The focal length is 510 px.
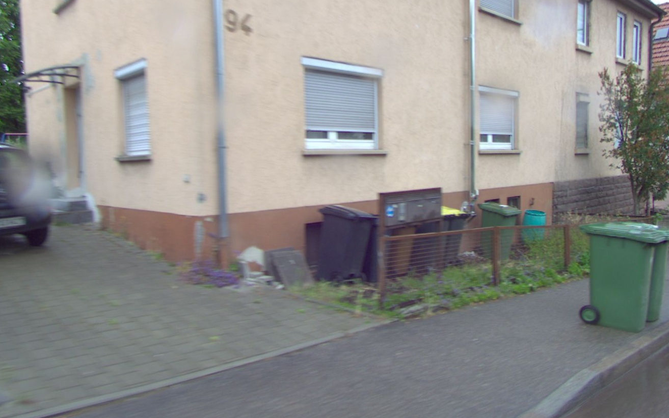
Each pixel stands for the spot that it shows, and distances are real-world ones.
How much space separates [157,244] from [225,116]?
83.6 inches

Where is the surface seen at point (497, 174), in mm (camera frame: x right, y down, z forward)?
(3514, -729, 11333)

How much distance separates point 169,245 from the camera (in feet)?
22.1

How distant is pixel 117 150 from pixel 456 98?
20.9 ft

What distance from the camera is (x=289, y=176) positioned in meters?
7.07

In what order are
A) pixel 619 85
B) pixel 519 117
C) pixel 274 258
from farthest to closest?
pixel 619 85 → pixel 519 117 → pixel 274 258

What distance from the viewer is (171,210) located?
262 inches

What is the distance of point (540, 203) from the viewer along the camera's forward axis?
12897 mm

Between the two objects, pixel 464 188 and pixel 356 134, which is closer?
pixel 356 134

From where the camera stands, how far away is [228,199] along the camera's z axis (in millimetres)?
6187

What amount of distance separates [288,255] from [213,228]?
114 cm

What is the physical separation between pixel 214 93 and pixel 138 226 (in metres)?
2.54

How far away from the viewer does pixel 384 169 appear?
8.57 meters

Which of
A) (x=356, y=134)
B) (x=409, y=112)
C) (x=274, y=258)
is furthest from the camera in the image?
(x=409, y=112)

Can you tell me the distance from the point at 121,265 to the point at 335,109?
12.5ft

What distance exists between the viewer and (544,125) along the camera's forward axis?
42.1 ft

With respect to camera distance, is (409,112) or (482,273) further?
(409,112)

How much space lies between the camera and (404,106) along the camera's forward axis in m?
8.86

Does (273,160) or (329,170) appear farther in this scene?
(329,170)

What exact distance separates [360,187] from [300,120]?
5.32ft

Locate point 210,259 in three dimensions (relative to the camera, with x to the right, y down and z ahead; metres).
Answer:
(-1.53, 0.59, 6.12)

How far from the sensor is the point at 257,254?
6729 mm

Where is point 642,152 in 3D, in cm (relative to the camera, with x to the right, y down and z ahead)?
(767, -136, 1337)
